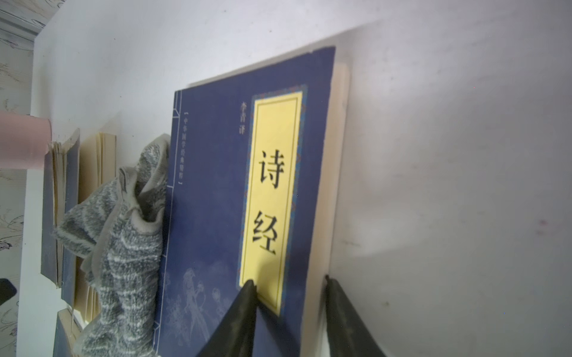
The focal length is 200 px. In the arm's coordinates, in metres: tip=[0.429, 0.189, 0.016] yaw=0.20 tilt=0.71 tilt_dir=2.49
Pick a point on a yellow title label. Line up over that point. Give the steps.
Yellow title label: at (277, 110)
Where the gripper would land: (285, 291)
Offset right in the image: about -0.004 m
Offset up in the image: about 0.081 m
Image right, in the arm's axes = (cos(yaw), sin(yaw)) = (cos(0.20), sin(0.20)) = (0.980, 0.199)
Image up, in the arm's axes = (-sin(yaw), cos(yaw)) = (-0.199, 0.980)
Move = offset right * image right + offset up * image up = -0.004 * (0.980, 0.199) + 0.081 * (-0.199, 0.980) = (-0.020, 0.079) m
Target = tip + move = (0.429, 0.189) + (-0.020, 0.079) = (0.409, 0.268) m
Distance to move = sqrt((-0.020)^2 + 0.079^2) = 0.081 m
Lined up before the move (within 0.02 m)? 0.081 >= 0.02, so no
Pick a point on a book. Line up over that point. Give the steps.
Book: at (257, 129)
Where the gripper would land: (285, 291)
Offset right in the image: about -0.016 m
Offset up in the image: about 0.075 m
Image right, in the arm's axes = (cos(yaw), sin(yaw)) = (cos(0.20), sin(0.20)) = (0.980, 0.199)
Image up, in the arm's axes = (-sin(yaw), cos(yaw)) = (-0.199, 0.980)
Move = offset right * image right + offset up * image up = -0.016 * (0.980, 0.199) + 0.075 * (-0.199, 0.980) = (-0.031, 0.070) m
Target = tip + move = (0.429, 0.189) + (-0.031, 0.070) = (0.398, 0.259) m
Distance to move = sqrt((-0.031)^2 + 0.070^2) = 0.077 m
Lined up before the move (within 0.02 m)? 0.077 >= 0.02, so no
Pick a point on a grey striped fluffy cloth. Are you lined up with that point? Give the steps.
Grey striped fluffy cloth: at (110, 229)
Where the gripper would land: (285, 291)
Offset right in the image: about -0.137 m
Offset up in the image: about 0.017 m
Image right, in the arm's axes = (cos(yaw), sin(yaw)) = (cos(0.20), sin(0.20)) = (0.980, 0.199)
Image up, in the arm's axes = (-sin(yaw), cos(yaw)) = (-0.199, 0.980)
Move = offset right * image right + offset up * image up = -0.137 * (0.980, 0.199) + 0.017 * (-0.199, 0.980) = (-0.138, -0.011) m
Target = tip + move = (0.429, 0.189) + (-0.138, -0.011) = (0.291, 0.178) m
Distance to move = sqrt((-0.138)^2 + (-0.011)^2) = 0.138 m
Lined up (within 0.02 m)? 0.138 >= 0.02, so no
